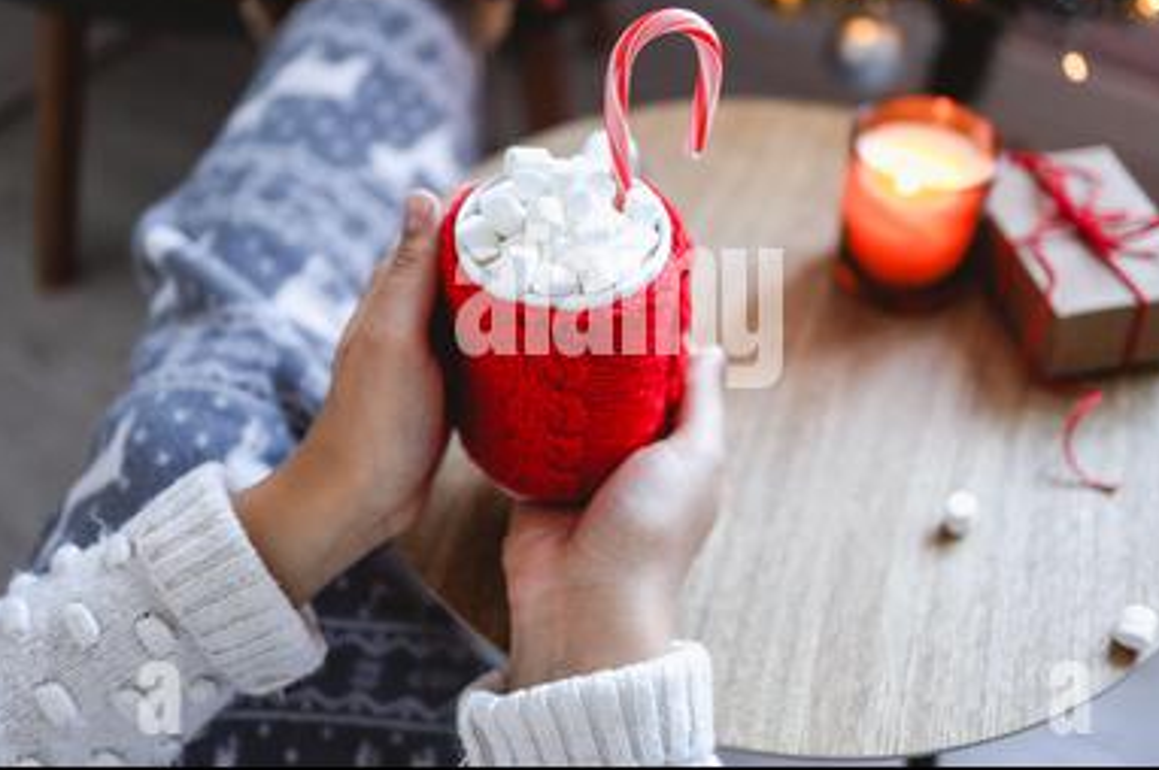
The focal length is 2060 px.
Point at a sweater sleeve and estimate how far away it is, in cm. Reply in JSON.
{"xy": [596, 716], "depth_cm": 73.0}
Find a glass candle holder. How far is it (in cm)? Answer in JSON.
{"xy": [914, 195], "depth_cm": 88.5}
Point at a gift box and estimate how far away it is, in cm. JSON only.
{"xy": [1090, 265], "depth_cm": 89.1}
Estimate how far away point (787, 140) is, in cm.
102.9
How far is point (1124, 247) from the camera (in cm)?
89.5
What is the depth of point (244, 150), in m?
0.991
